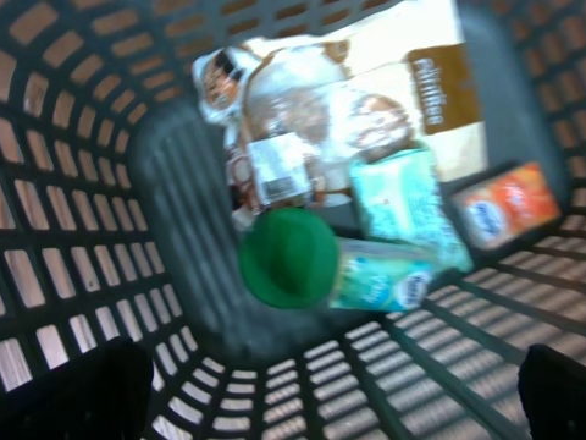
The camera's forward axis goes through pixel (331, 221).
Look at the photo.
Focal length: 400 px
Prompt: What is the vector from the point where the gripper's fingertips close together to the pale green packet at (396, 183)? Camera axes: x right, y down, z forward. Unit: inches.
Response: 2.1, -2.5, 9.0

